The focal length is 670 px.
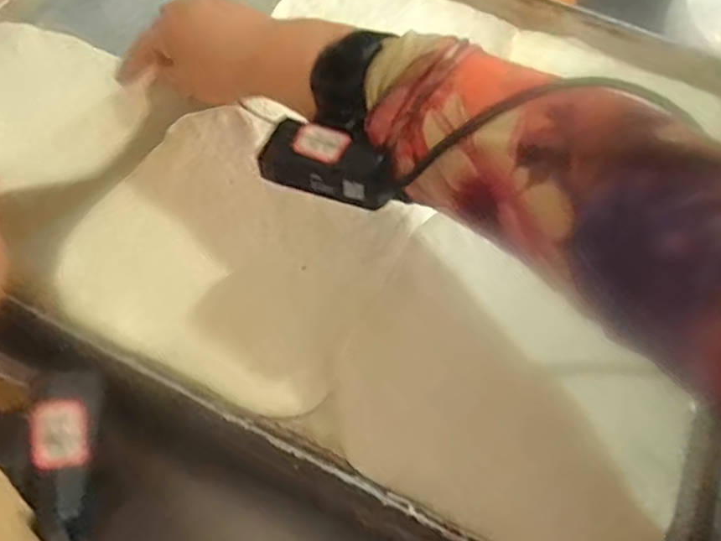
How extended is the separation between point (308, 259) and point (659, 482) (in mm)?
237

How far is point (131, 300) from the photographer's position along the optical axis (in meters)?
0.41

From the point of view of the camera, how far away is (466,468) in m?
0.40

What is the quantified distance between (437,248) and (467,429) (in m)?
0.11

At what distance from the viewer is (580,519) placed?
15.27 inches

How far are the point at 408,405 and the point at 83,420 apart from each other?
0.18 m

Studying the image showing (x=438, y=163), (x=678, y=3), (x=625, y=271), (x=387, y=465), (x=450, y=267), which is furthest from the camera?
(x=678, y=3)

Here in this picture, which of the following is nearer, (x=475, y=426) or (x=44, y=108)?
(x=475, y=426)

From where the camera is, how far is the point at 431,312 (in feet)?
1.42

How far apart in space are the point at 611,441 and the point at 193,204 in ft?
0.96

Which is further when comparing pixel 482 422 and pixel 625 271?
pixel 482 422

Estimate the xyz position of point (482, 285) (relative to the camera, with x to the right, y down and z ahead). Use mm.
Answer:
(78, 7, 438)

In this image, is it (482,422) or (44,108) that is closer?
(482,422)

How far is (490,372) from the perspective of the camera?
420mm

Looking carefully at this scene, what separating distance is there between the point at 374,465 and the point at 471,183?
17.1cm

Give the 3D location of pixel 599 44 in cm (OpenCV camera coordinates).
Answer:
(19.8, -18.8, 53.5)

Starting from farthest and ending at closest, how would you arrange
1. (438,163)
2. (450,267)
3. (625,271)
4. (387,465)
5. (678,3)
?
(678,3)
(450,267)
(387,465)
(438,163)
(625,271)

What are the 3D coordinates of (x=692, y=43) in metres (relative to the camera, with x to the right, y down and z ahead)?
(0.524, -0.360, 1.025)

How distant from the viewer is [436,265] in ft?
1.46

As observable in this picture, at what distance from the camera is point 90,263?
42.2 cm

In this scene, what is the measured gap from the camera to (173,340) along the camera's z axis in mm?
400

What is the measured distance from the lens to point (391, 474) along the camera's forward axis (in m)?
0.39

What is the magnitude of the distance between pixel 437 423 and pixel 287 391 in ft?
0.29
